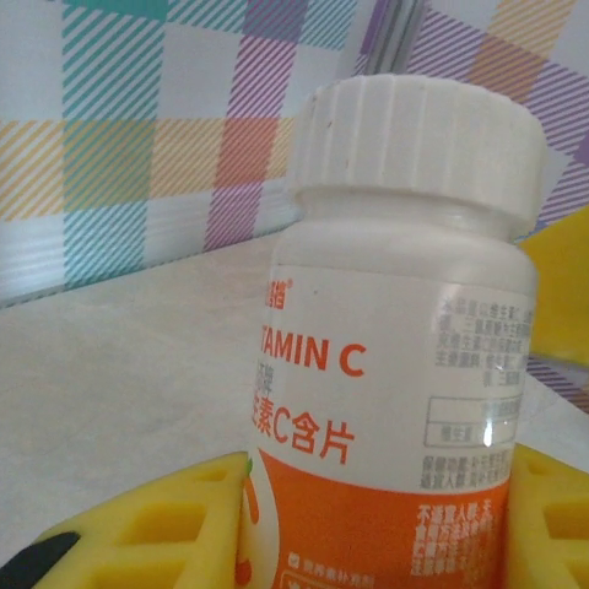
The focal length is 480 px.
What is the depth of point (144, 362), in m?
0.436
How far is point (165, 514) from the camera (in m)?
0.069
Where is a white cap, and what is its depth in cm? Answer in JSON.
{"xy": [403, 134], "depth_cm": 6.0}
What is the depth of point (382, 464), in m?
0.060
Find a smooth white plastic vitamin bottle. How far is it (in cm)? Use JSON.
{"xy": [394, 334], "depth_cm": 6.0}
